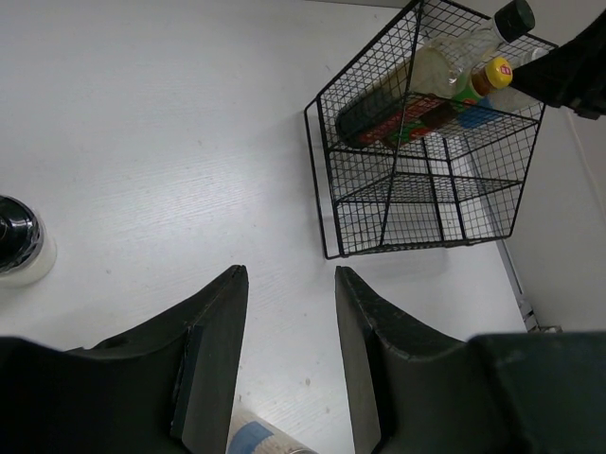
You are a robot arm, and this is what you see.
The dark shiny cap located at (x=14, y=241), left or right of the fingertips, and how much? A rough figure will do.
0.19 m to the left
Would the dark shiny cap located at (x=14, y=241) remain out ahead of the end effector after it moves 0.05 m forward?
yep
